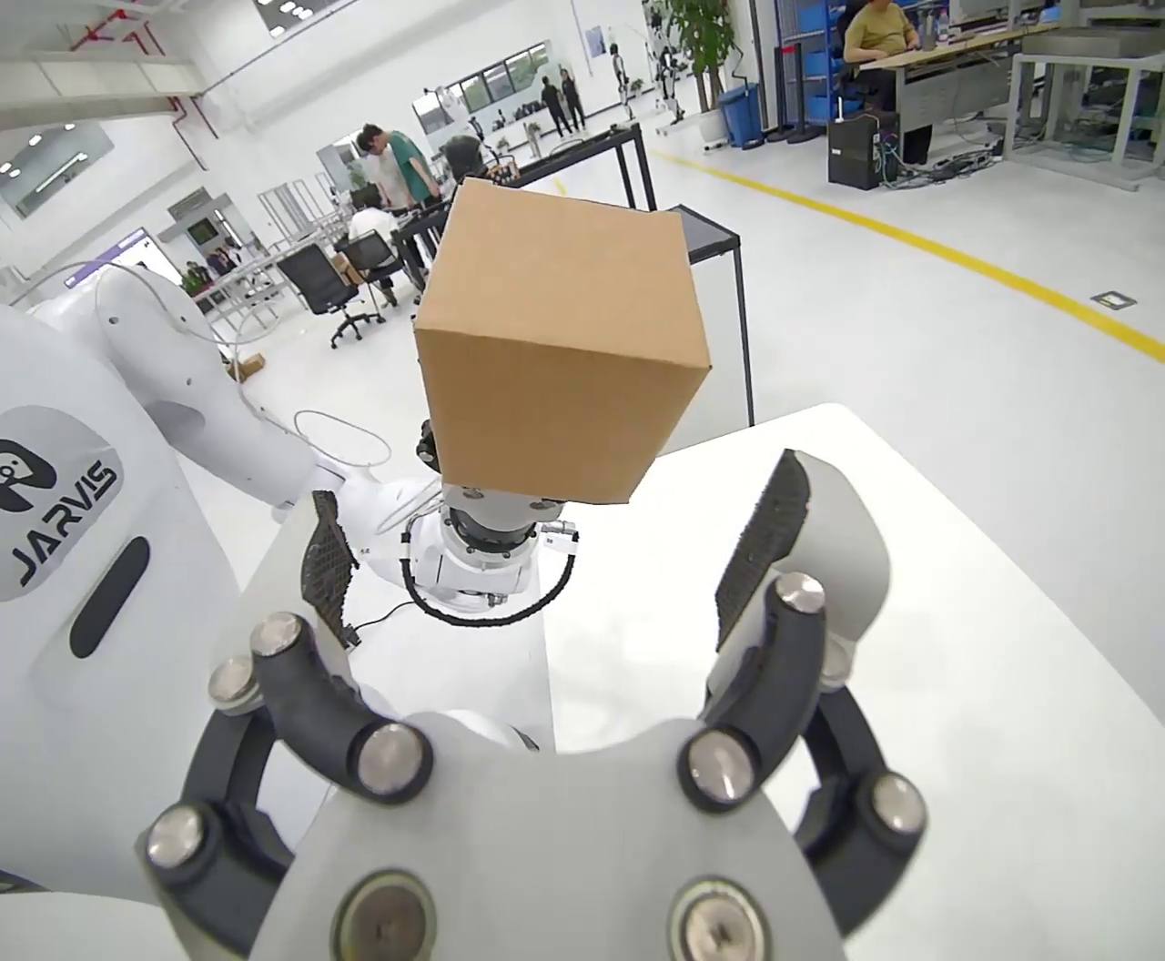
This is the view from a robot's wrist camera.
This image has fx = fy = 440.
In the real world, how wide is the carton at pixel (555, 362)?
Maybe 8.0 centimetres.

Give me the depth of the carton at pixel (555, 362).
Somewhere near 12.0 centimetres.

